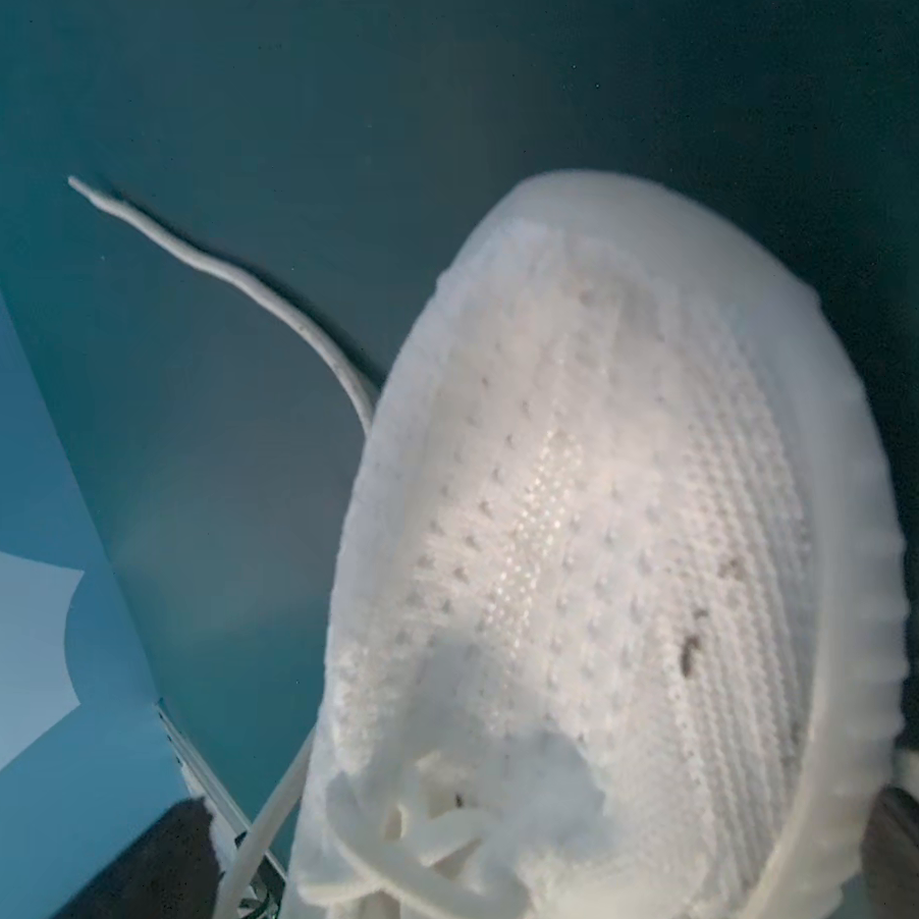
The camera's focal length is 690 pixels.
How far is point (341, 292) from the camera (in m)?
0.17
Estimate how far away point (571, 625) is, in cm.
9.5
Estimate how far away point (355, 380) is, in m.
0.18
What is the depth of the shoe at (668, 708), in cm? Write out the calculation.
True size ≈ 8.4 cm
Edges: (330, 613), (890, 771)
Apparent size = √((890 − 330)² + (771 − 613)²) = 582 px
Depth = focal length × true size / apparent size = 690 × 8.4 / 582 = 10.0 cm
